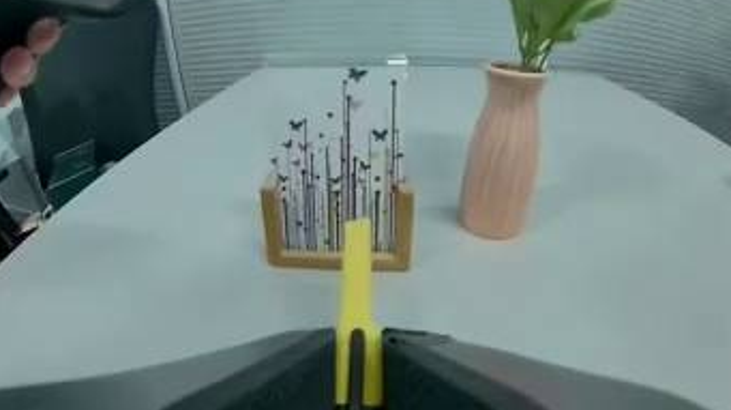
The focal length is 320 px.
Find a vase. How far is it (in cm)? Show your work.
Pixel: (494, 200)
Opposite edges: (470, 147), (538, 159)
Span in the image = sqrt((538 - 470)^2 + (159 - 147)^2) = 69 px
True span: about 5.0 cm
Depth = focal length * true span / span in the image = 320 * 5.0 / 69 = 23.2 cm
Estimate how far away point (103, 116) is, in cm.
83.7
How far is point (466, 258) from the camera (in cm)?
23.1
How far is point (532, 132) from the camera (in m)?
0.210
